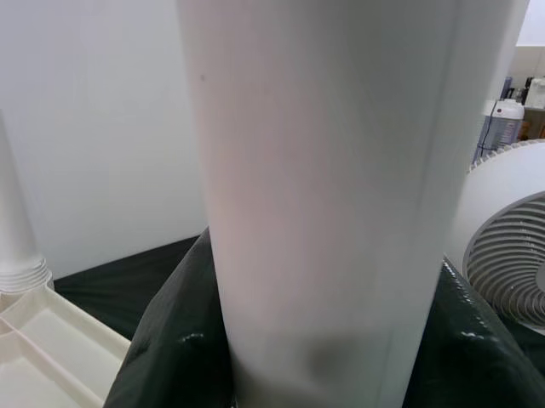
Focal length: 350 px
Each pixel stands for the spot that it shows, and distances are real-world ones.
The distance separating the point at 51,324 and the point at 31,334 is roughly 1.9 cm.
The distance from the camera to the point at 517,210 comes out to 47.2 cm.
When the point at 530,279 and the point at 31,334 are compared by camera distance, the farther is the point at 530,279.
